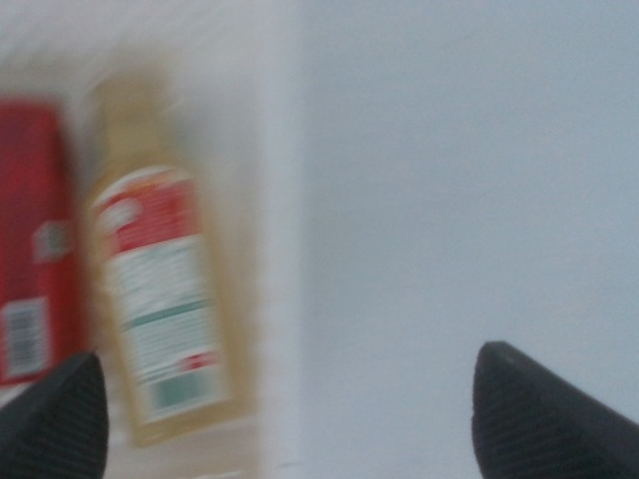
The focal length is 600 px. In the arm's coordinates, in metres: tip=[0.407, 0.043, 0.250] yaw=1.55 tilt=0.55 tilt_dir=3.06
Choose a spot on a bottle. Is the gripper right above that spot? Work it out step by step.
Bottle: at (163, 290)
Going straight down, the gripper lands at: (270, 356)
Offset right in the image ~ -0.049 m
Offset up in the image ~ 0.034 m
Image right, in the arm's axes = (cos(yaw), sin(yaw)) = (cos(1.55), sin(1.55)) = (0.021, 1.000)
Image up, in the arm's axes = (-sin(yaw), cos(yaw)) = (-1.000, 0.021)
Move = offset right * image right + offset up * image up = -0.049 * (0.021, 1.000) + 0.034 * (-1.000, 0.021) = (-0.035, -0.048) m
New position = tip + move = (0.407, 0.043) + (-0.035, -0.048) = (0.372, -0.005) m
Length of the move = sqrt((-0.035)**2 + (-0.048)**2) = 0.059 m
Lined up (within 0.02 m)? 0.059 >= 0.02, so no
